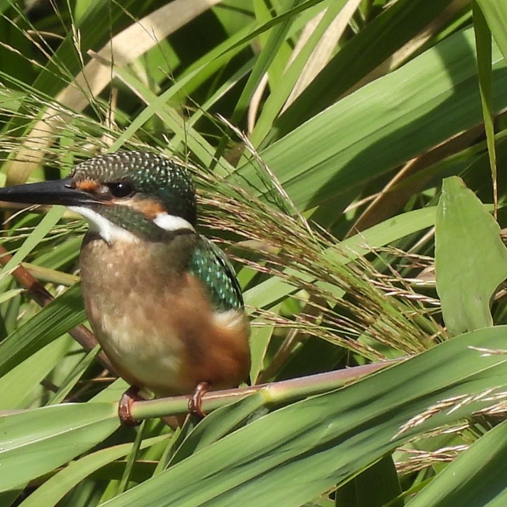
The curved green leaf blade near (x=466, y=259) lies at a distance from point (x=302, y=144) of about 9.5 cm.
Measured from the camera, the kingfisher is 63.3 cm away.
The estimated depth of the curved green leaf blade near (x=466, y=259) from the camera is 50.7 cm.
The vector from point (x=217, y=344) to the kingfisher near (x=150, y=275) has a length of 3.7 cm.
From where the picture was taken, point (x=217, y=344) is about 62.6 cm away.
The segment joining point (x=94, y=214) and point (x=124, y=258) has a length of 2.8 cm.
